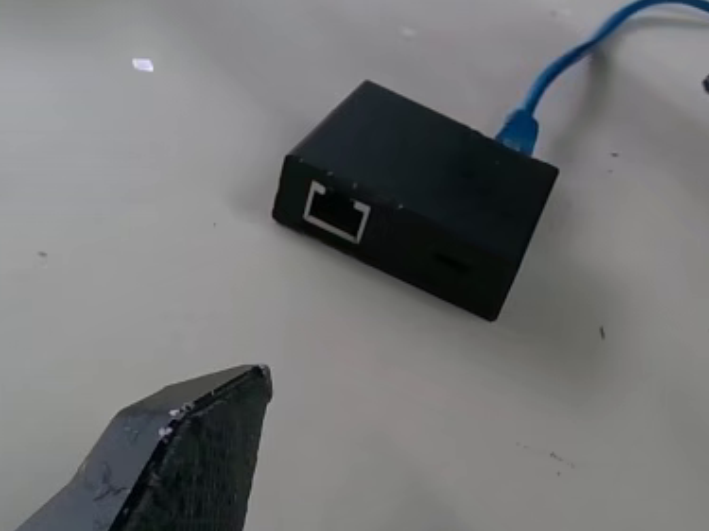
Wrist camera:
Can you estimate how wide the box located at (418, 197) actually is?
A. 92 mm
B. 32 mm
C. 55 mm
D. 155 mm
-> C
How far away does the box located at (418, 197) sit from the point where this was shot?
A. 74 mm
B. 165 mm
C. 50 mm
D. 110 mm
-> B
